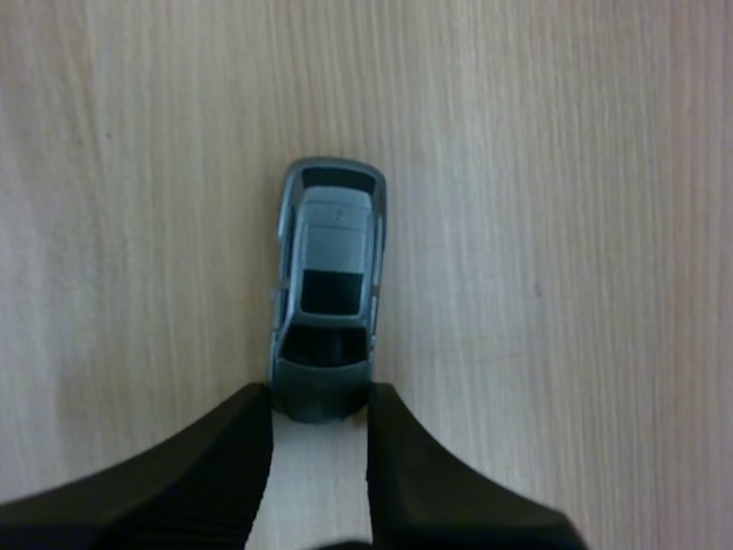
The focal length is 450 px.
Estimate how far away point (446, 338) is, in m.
0.135
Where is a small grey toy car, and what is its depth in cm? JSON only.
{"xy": [330, 281], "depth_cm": 10.5}
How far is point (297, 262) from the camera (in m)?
0.104
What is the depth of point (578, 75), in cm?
13.7
